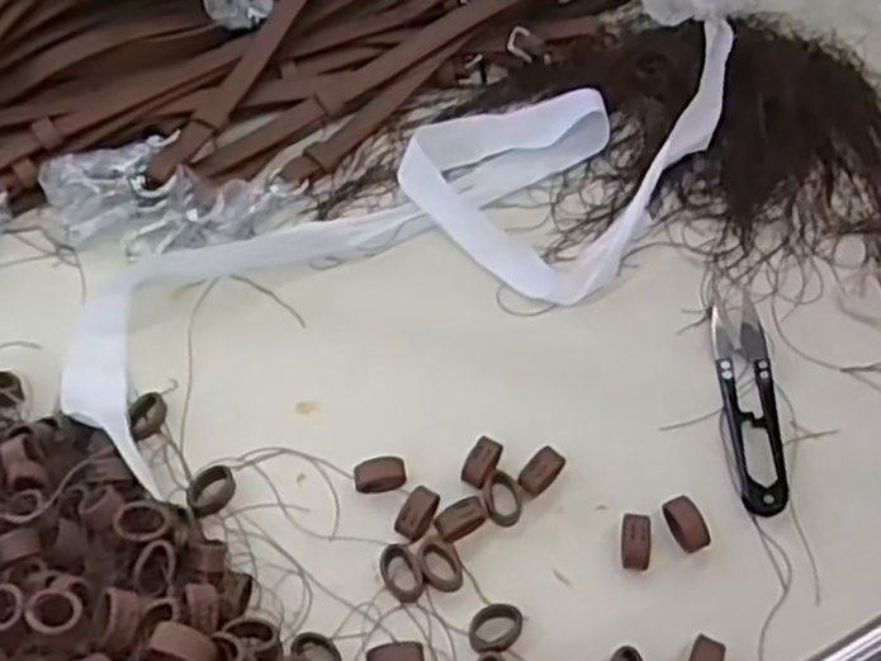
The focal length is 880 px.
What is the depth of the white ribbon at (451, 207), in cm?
42.2
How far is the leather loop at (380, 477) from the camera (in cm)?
36.2
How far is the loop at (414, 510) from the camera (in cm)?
35.0
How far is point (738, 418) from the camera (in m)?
0.370
